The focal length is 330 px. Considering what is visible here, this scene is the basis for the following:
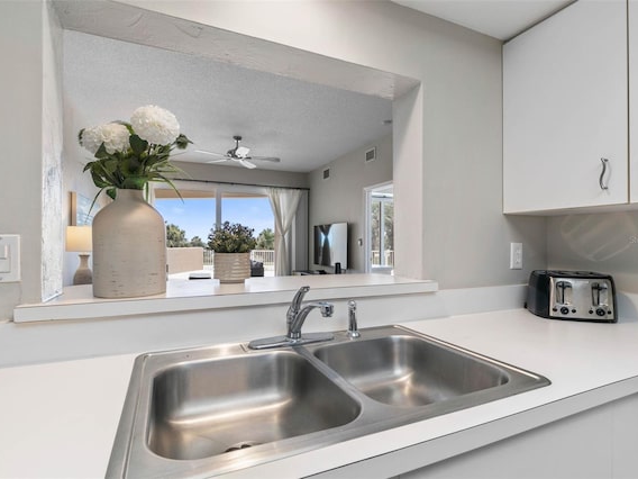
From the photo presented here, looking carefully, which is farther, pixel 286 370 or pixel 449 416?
pixel 286 370

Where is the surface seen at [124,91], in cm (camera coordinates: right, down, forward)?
(-180, -136, 303)

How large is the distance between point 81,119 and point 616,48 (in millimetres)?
4465

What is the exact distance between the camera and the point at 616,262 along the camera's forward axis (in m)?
1.50

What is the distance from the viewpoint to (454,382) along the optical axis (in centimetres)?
102

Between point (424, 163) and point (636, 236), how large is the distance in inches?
36.5

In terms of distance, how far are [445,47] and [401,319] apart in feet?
3.88

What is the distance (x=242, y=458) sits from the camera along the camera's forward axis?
502mm

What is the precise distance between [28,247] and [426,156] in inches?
54.6

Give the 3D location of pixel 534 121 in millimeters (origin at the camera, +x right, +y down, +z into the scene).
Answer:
(929, -509, 1477)

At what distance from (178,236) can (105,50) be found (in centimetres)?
400

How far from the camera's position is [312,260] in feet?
21.1

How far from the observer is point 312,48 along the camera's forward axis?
119 cm

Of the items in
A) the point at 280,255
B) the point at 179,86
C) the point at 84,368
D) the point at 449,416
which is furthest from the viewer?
the point at 280,255

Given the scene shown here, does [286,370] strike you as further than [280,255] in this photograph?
No

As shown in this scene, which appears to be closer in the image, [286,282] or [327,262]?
[286,282]

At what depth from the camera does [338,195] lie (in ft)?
18.0

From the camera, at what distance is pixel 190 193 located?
239 inches

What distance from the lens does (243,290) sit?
3.78ft

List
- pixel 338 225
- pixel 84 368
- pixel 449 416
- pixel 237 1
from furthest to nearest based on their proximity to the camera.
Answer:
pixel 338 225, pixel 237 1, pixel 84 368, pixel 449 416

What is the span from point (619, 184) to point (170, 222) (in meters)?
6.01

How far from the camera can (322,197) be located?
19.9ft

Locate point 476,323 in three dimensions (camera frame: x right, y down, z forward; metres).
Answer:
(0.63, 0.34, 1.37)
